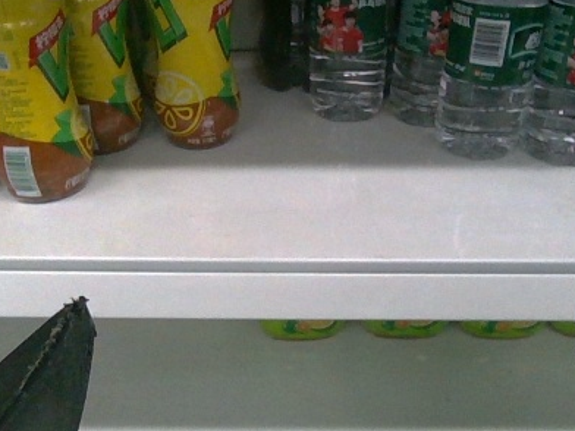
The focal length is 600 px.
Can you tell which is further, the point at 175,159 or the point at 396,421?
the point at 396,421

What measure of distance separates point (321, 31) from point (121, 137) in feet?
0.597

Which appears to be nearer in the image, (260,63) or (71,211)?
(71,211)

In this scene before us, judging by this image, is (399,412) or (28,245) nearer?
(28,245)

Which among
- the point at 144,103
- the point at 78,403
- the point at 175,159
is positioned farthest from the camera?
the point at 144,103

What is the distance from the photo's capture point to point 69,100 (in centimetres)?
37.6

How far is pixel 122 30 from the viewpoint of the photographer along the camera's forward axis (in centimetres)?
42.1

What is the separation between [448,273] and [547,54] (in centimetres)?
18.3

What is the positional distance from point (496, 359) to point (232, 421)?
0.282 metres

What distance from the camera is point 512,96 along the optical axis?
424mm

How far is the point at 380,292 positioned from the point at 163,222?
14.4 cm

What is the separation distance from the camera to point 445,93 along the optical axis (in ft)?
1.456

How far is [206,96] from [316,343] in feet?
1.048

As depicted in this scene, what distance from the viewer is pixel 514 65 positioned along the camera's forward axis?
16.04 inches

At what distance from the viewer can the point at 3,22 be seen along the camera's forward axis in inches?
12.75

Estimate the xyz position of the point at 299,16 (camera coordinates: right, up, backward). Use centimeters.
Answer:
(1.1, 17.7, -51.7)

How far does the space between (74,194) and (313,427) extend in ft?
1.026

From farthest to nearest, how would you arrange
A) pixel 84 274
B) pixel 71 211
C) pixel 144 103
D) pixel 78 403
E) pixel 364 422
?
pixel 364 422 → pixel 144 103 → pixel 71 211 → pixel 84 274 → pixel 78 403

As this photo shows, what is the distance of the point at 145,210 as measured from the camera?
0.390m

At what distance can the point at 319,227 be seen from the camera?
14.85 inches

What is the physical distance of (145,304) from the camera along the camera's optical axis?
13.76 inches

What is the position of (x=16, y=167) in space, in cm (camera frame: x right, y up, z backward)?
(-17.4, 3.1, -37.3)

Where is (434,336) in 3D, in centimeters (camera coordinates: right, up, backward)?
(16.1, -13.2, -65.2)
